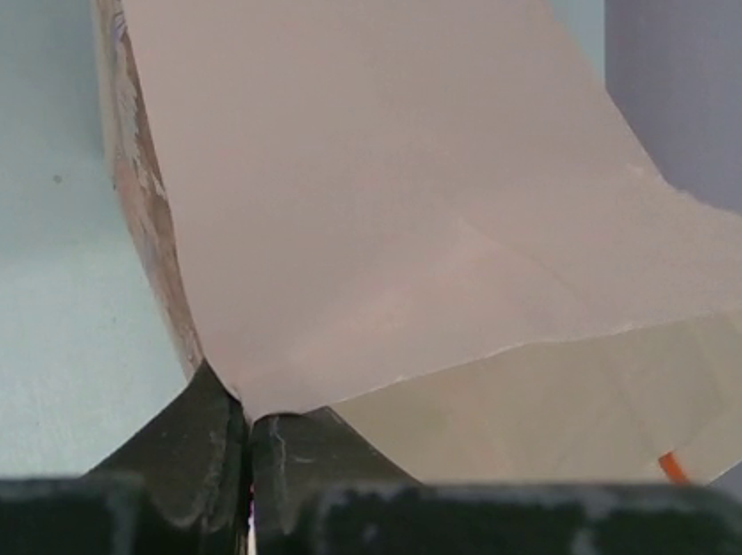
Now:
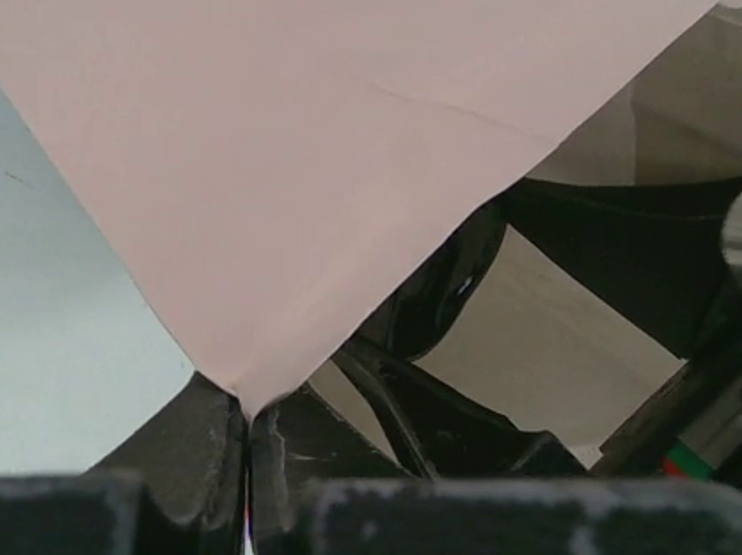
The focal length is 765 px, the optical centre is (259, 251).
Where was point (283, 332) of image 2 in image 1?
moved
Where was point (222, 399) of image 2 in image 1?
on the gripper
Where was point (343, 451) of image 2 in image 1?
on the gripper
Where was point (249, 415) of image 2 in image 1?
on the gripper
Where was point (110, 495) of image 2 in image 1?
on the gripper
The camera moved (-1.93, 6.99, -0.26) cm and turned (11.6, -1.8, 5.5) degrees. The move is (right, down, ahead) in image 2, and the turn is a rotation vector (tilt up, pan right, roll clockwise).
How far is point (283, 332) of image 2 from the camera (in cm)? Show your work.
Same point in image 1: it moved, so can't triangulate
Depth: about 11.8 cm
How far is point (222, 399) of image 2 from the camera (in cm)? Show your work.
Same point in image 1: it moves with the camera, so can't triangulate
Depth: about 10.3 cm
